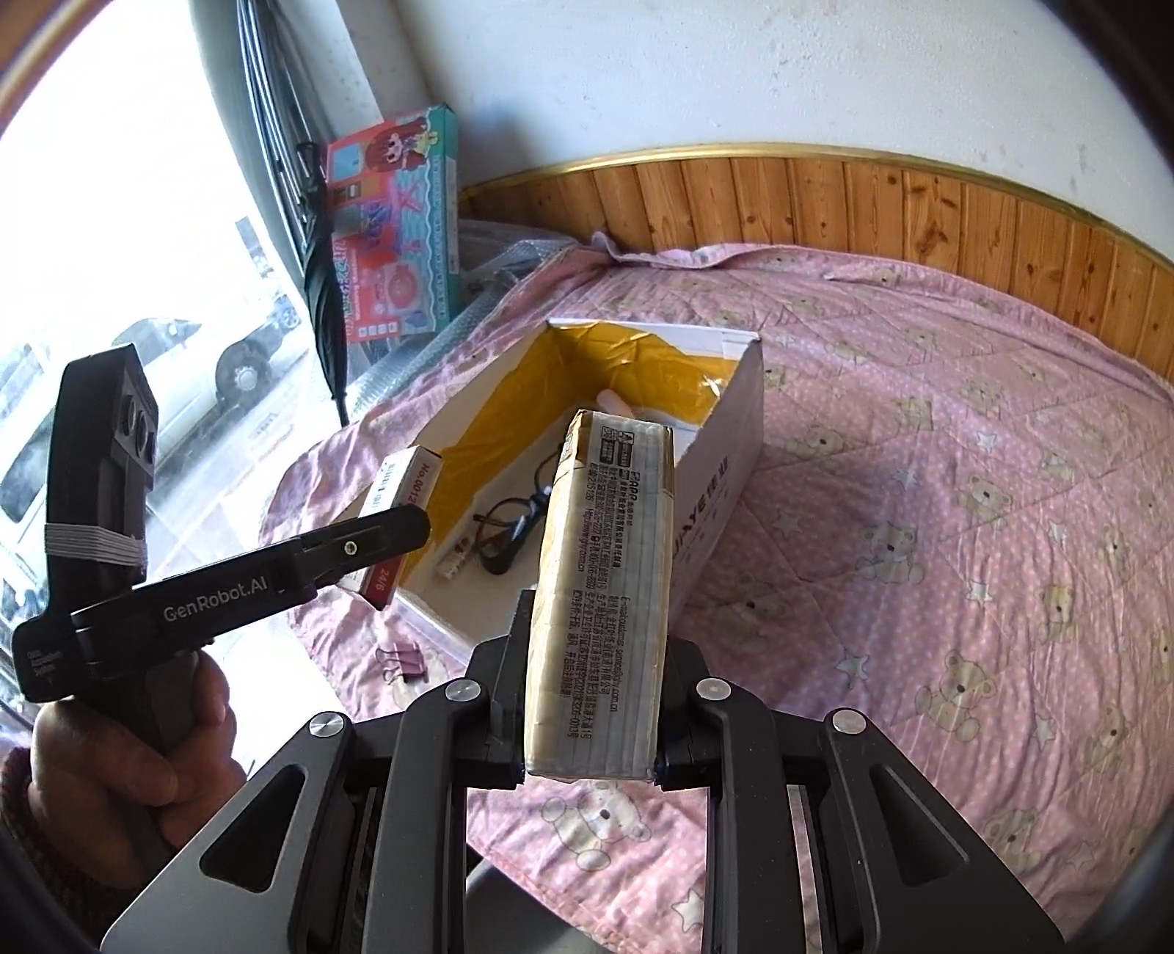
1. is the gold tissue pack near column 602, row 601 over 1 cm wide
yes
